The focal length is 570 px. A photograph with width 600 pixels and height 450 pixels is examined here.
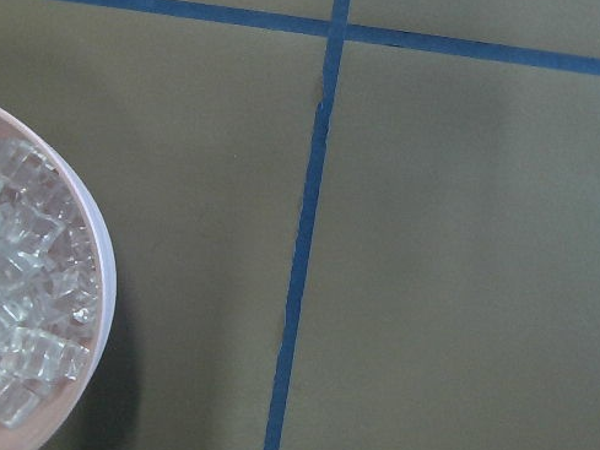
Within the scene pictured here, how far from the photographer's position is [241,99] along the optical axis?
1.171ft

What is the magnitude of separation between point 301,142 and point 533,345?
0.630 feet

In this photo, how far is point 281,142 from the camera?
357 millimetres

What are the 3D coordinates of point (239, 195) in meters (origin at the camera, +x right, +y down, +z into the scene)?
(-0.038, -0.019, 0.358)

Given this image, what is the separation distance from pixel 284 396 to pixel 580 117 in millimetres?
253

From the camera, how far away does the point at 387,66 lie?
13.97 inches

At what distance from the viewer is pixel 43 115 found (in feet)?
1.177

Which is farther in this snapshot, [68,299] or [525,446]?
[525,446]

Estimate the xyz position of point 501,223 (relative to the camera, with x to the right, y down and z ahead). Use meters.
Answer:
(0.125, -0.001, 0.355)

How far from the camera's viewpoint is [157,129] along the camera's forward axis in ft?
1.175

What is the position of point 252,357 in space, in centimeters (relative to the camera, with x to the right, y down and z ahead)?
(-3.1, 8.4, 36.0)

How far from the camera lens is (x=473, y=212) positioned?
1.167ft

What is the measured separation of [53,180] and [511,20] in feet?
0.938

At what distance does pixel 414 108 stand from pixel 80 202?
0.206 metres

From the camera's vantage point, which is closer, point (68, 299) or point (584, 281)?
point (68, 299)

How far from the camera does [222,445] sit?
1.185 feet

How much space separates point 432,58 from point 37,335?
0.927 ft

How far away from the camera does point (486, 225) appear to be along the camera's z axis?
0.356 metres

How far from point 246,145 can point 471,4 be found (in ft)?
0.537

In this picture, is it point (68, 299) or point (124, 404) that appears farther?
point (124, 404)

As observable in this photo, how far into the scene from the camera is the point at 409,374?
358mm
